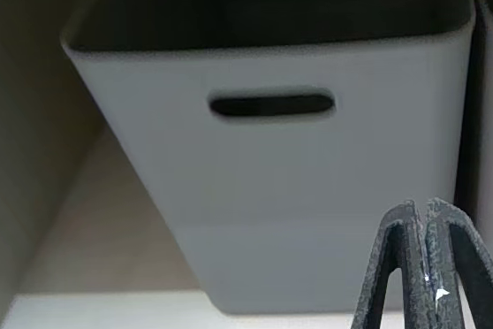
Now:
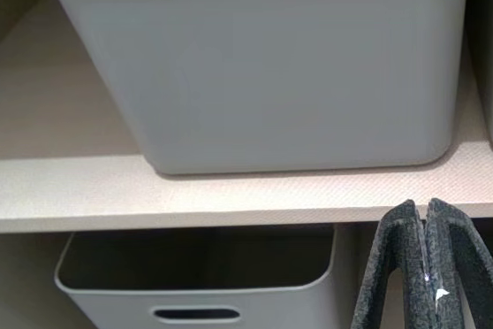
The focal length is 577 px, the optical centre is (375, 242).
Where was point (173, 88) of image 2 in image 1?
[239, 267]
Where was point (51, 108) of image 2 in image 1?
[128, 243]
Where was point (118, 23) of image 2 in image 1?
[205, 235]
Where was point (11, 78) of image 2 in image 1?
[91, 212]
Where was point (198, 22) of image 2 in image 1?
[262, 235]
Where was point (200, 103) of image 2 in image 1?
[258, 275]
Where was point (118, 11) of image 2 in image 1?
[206, 230]
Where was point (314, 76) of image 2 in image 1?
[343, 261]
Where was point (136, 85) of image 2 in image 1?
[212, 265]
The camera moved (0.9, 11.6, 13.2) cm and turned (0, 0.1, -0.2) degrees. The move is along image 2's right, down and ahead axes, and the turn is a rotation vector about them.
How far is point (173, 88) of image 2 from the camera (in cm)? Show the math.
Match in image 1: (239, 267)
Lens distortion: small
Corrected for the turn = (239, 267) rotated by (0, -0.1, 0.2) degrees = (238, 267)
Shift in y = 267 - 88 = 179 px
Pixels from centre = 267 - 242 = 25 px
Depth = (focal length * move down - pixels from centre * move ahead) / shift = (577 * 11.6 - 25 * 13.2) / 179 = (6693.2 - 330) / 179 = 6363.2 / 179 = 35.5 cm
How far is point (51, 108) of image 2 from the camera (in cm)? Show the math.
Match in image 1: (128, 243)
Lens distortion: small
Corrected for the turn = (128, 243) rotated by (0, -0.1, 0.2) degrees = (127, 242)
Shift in y = 242 - 108 = 134 px
Pixels from centre = 242 - 242 = 0 px
Depth = (focal length * move down - pixels from centre * move ahead) / shift = (577 * 11.6 - 0 * 13.2) / 134 = (6693.2 - 0) / 134 = 6693.2 / 134 = 49.9 cm
